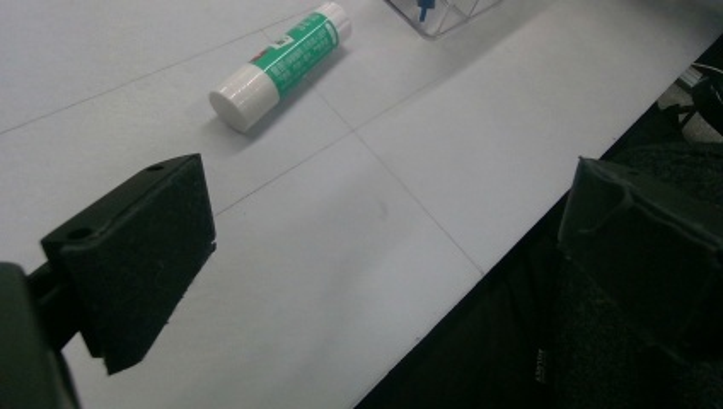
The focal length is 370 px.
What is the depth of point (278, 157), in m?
0.198
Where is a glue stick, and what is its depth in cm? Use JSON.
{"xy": [260, 84], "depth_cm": 18.8}
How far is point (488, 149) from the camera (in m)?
0.229
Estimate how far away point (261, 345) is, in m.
0.159
